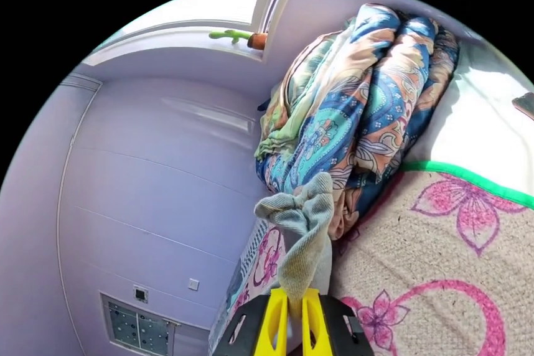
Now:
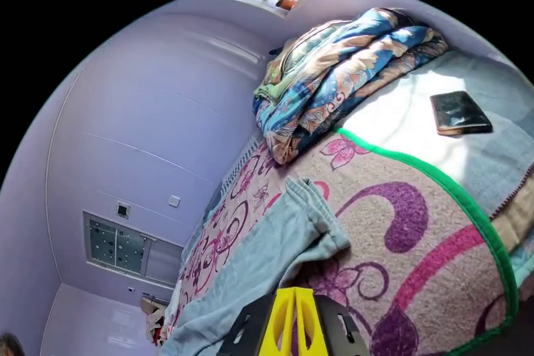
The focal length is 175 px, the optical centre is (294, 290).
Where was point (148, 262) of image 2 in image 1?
[174, 346]
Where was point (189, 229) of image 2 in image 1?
[213, 312]
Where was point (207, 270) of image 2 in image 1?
out of view
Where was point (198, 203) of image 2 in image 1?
[219, 284]
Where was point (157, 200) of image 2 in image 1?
[175, 284]
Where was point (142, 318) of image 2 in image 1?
out of view
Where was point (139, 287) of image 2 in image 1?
out of view
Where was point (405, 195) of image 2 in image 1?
out of view
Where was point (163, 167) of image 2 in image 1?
[176, 248]
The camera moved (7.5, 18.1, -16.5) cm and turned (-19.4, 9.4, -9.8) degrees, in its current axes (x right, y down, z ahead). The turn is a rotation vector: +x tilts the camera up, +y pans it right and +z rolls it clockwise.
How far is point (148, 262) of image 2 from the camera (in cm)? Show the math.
Same point in image 1: (174, 346)
Lens distortion: too large to triangulate
Depth: about 184.5 cm
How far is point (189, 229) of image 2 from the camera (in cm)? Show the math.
Same point in image 1: (213, 312)
Lens distortion: too large to triangulate
Depth: about 166.3 cm
